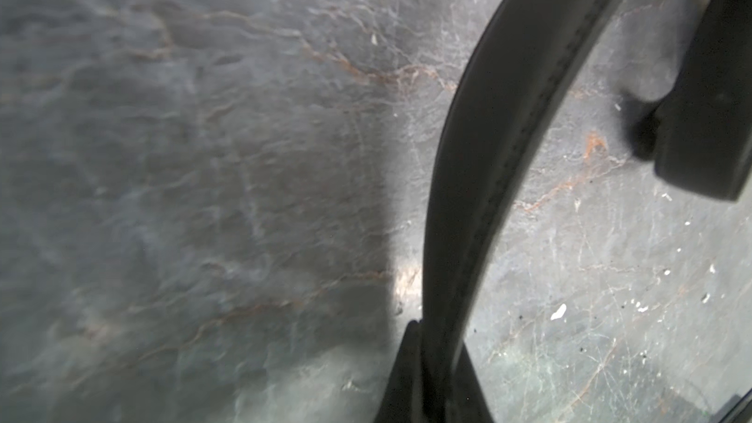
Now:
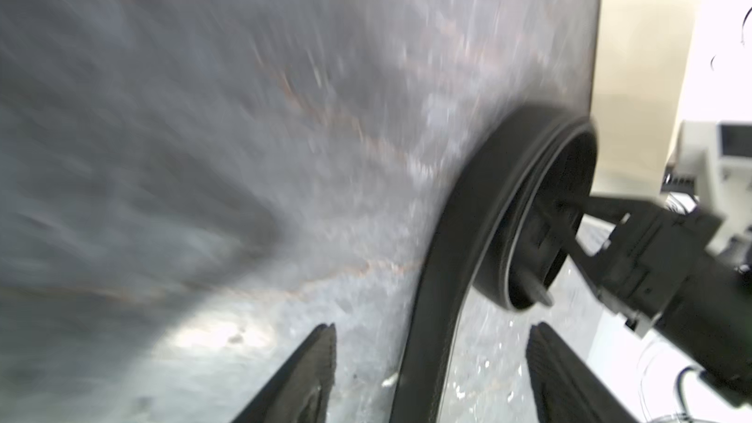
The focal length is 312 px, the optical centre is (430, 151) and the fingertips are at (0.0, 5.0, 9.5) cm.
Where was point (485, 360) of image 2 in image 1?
[664, 269]
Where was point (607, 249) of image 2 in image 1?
out of view
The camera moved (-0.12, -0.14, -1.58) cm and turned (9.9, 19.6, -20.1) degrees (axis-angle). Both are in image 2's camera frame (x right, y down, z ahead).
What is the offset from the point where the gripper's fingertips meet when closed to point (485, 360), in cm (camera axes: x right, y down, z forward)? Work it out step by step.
Same point in image 1: (664, 269)
Lens distortion: small
With the camera's turn undone = (664, 269) rotated by (-9.9, -19.6, 20.1) degrees = (485, 364)
Disparity in y = 364 - 360 = 4 px, too small to triangulate
Estimated depth ~ 26.4 cm
Right of the camera ~ 4.7 cm
Down from the camera ~ 16.6 cm
Offset = (right, down, depth) - fingertips = (4.7, 16.6, 26.4) - (0.0, 5.0, 9.5) = (4.7, 11.6, 16.9) cm
Between the fingers? no
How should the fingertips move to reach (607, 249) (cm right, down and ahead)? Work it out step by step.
Same point in image 1: out of view, so can't triangulate
Estimated depth ~ 19.8 cm
Right of the camera ~ 11.3 cm
Down from the camera ~ 5.8 cm
Offset = (right, down, depth) - fingertips = (11.3, 5.8, 19.8) - (0.0, 5.0, 9.5) = (11.3, 0.8, 10.3) cm
Between the fingers? no
